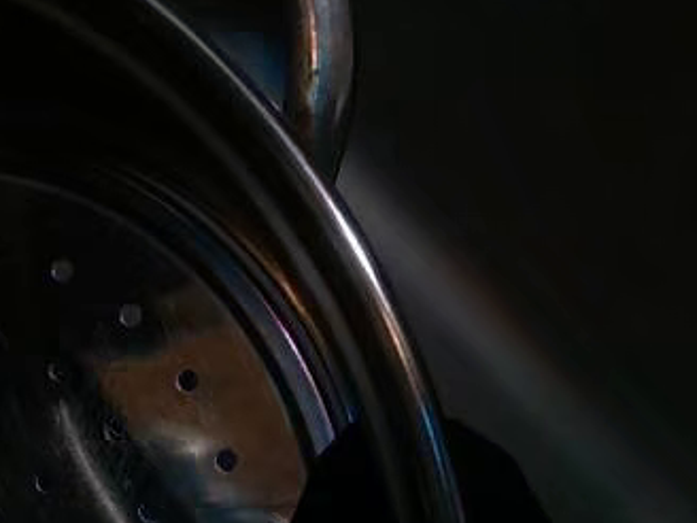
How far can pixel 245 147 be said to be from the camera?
84 mm

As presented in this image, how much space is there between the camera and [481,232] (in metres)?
0.320

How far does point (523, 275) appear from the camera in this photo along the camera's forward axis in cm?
32.1

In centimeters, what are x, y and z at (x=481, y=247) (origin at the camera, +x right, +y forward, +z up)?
(4.9, 32.1, 0.5)

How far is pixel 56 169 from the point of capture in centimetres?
14.7

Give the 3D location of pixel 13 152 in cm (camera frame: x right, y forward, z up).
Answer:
(-5.7, 14.8, 1.9)

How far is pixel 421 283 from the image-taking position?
12.59 inches

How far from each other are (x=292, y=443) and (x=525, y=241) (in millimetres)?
199

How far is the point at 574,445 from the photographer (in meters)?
0.323

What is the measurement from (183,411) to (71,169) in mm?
45

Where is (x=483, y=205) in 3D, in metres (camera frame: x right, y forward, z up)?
(0.049, 0.317, 0.020)

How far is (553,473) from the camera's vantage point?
1.045ft

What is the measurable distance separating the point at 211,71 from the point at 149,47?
1.1cm

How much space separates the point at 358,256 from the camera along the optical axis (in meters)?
0.075

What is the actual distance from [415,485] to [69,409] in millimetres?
90

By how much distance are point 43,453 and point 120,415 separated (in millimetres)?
15

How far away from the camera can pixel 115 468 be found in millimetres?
139
